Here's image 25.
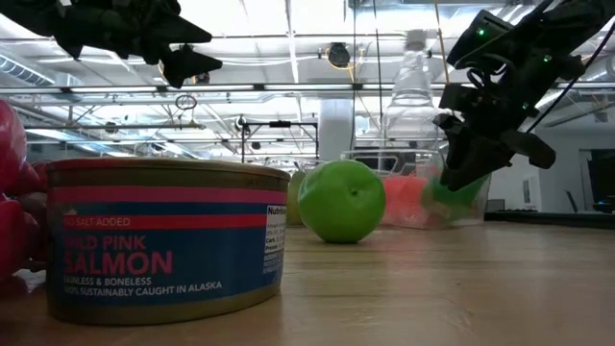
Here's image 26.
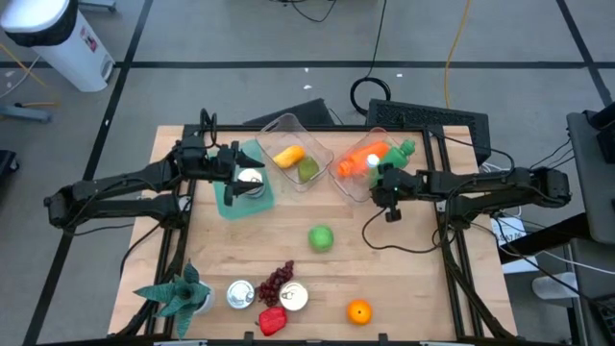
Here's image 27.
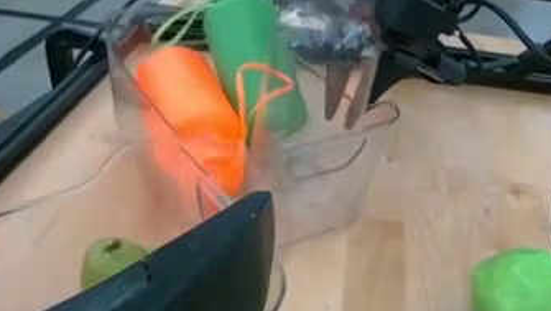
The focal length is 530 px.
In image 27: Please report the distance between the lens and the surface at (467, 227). approximately 18.1 inches
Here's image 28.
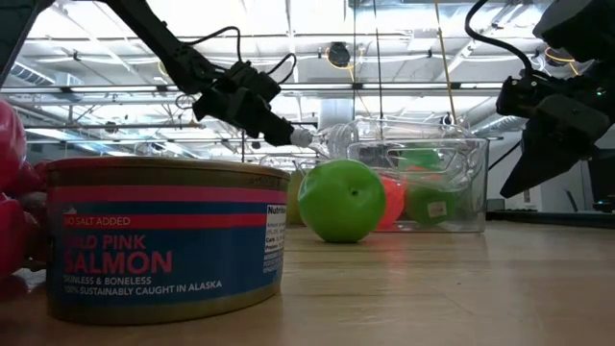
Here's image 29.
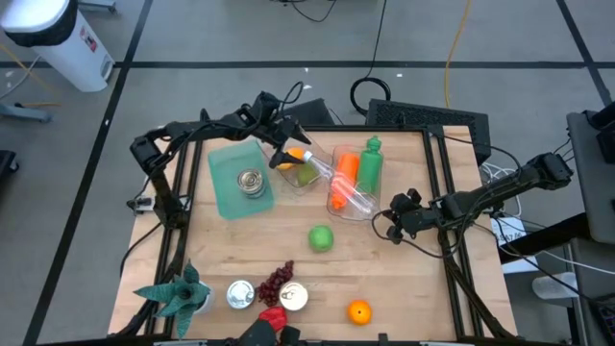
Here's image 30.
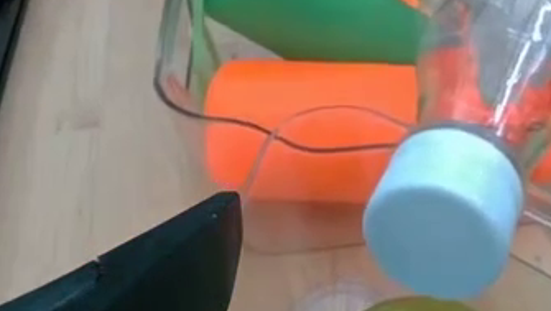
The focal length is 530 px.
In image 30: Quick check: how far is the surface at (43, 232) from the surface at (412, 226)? approximately 9.9 inches
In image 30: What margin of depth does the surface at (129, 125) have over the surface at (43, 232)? approximately 1.9 inches
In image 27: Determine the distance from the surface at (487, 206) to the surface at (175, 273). approximately 18.2 inches
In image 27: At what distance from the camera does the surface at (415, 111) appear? approximately 24.2 inches
